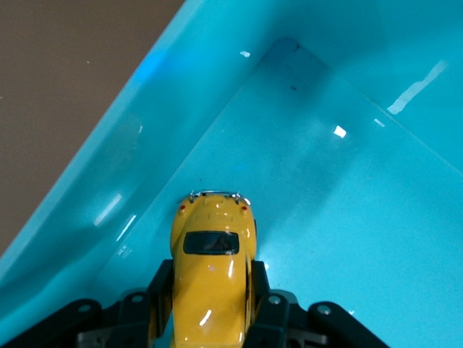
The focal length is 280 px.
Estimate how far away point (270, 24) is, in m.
0.152
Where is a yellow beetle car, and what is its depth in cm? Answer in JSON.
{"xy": [213, 235], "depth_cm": 14.0}
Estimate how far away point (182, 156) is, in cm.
17.7
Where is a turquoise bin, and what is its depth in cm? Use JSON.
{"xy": [317, 108], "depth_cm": 18.1}
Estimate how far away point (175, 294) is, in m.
0.134
